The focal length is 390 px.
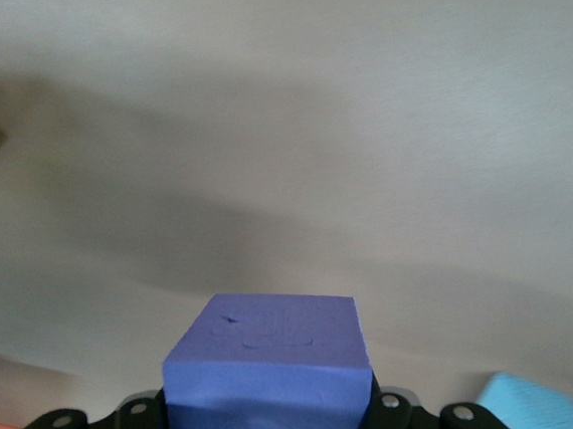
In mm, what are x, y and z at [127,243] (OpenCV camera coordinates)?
(-116, 21, 287)

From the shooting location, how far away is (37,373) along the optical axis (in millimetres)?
329

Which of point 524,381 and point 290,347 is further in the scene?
point 524,381

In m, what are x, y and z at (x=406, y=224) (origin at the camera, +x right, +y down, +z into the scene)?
(0.082, 0.007, 0.262)

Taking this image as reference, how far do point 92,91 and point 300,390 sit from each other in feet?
0.78

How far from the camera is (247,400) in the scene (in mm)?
106

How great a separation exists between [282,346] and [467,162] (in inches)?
7.49

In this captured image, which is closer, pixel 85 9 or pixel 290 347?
pixel 290 347

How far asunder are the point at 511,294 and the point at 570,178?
88mm

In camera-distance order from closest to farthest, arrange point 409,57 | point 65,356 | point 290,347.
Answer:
1. point 290,347
2. point 409,57
3. point 65,356

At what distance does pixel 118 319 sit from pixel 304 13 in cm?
25.8

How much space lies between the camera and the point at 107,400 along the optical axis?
33.1 cm

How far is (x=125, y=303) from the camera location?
30.2 cm

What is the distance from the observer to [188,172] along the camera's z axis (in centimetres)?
26.7

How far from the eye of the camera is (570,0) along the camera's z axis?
0.21 m

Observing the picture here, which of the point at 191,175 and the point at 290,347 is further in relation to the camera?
the point at 191,175

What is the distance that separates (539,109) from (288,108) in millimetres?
155

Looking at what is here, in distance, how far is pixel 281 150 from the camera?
257 millimetres

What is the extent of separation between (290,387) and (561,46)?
0.25m

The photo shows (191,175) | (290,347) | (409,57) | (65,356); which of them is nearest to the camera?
(290,347)

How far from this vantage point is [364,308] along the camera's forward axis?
11.14 inches

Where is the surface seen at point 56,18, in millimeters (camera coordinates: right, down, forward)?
(-143, -122, 248)

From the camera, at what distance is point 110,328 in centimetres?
31.0
